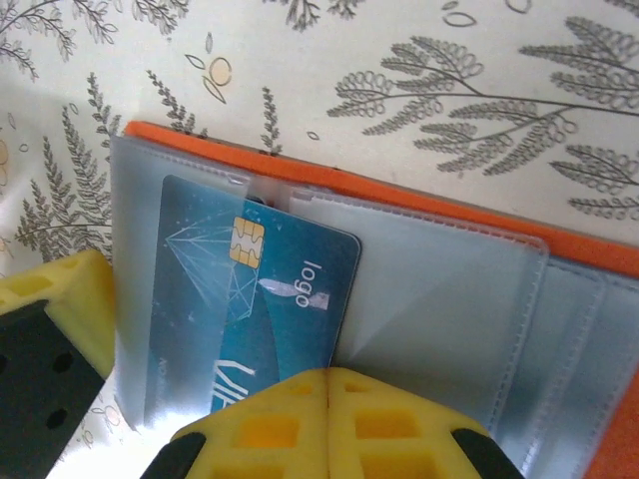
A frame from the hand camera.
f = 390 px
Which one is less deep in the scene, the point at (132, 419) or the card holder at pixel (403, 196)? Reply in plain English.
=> the card holder at pixel (403, 196)
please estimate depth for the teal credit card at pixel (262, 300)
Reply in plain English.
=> About 99 mm.
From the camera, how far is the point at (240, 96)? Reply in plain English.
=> 104 mm, roughly.
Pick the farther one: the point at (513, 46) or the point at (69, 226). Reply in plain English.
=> The farther one is the point at (69, 226).
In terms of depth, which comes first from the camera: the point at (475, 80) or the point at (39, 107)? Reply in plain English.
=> The point at (475, 80) is closer.
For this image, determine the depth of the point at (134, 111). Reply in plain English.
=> Close to 123 mm.
